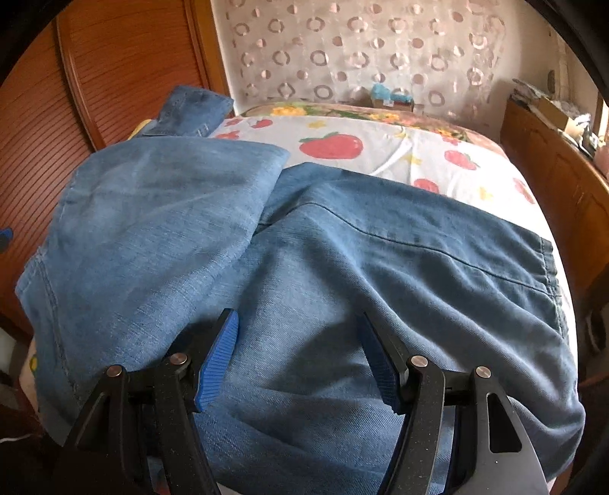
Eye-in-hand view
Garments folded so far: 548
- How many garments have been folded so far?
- 548 garments
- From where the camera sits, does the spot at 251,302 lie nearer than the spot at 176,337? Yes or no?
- no
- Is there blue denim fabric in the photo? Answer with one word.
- Yes
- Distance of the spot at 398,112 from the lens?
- approximately 104.8cm
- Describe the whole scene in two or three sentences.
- A large piece of blue denim clothing is spread over a bed with a white sheet printed with red fruit. Two dark gripper fingers with blue pads reach in from the bottom of the view. Brown wooden furniture stands on both sides, and a pale covering with a pattern of rings and dots hangs at the back.
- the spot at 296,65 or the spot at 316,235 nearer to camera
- the spot at 316,235
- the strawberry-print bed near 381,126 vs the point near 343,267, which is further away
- the strawberry-print bed
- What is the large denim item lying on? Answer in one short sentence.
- The denim item is lying on a bed with a fruit-print sheet.
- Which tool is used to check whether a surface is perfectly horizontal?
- A spirit level
